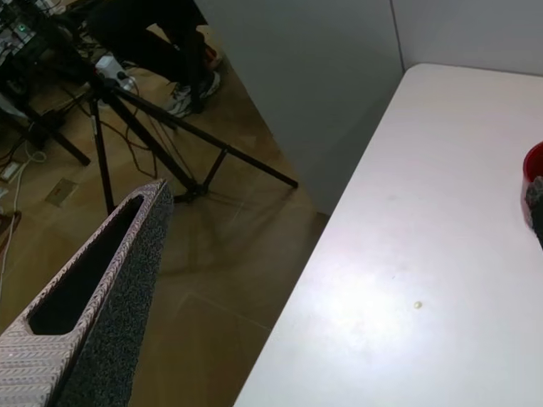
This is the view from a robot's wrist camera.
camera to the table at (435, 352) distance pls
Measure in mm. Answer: Estimated at 481 mm.
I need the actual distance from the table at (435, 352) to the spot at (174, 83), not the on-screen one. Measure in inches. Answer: Just about 78.7 in.
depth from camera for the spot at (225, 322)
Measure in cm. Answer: 146.7 cm, roughly.
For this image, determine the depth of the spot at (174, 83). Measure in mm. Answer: The spot at (174, 83) sits about 2233 mm away.
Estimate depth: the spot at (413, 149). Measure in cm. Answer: 63.5 cm from the camera.
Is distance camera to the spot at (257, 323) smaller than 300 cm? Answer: yes
